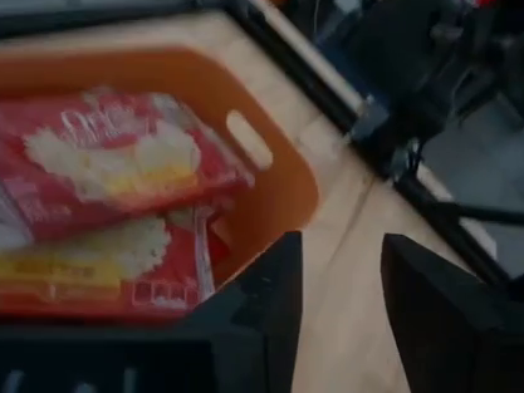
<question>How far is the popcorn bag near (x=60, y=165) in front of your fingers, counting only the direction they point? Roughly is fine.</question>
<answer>11cm</answer>
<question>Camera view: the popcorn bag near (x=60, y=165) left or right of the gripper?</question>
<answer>left</answer>
